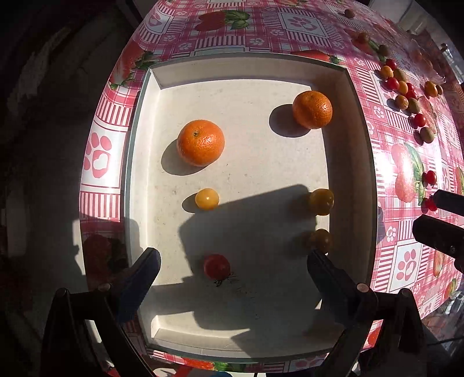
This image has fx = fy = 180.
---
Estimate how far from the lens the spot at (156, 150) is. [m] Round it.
Depth: 0.17m.
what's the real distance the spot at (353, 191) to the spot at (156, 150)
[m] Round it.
approx 0.20m
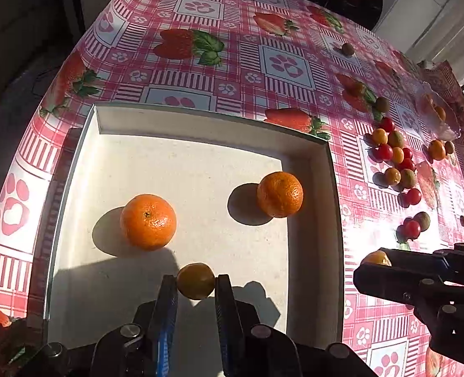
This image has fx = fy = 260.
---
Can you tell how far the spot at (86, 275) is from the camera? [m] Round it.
Roughly 0.16m from the viewpoint.
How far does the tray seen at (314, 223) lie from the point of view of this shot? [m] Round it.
Depth: 0.23m.
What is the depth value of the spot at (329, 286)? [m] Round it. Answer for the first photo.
That's 0.08m.
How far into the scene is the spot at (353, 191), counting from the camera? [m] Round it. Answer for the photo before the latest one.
Looks like 0.15m.
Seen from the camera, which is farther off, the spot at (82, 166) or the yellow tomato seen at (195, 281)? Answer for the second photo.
The more distant is the spot at (82, 166).
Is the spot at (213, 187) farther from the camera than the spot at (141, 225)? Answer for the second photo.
yes
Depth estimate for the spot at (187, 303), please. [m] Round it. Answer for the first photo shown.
0.15m, roughly.
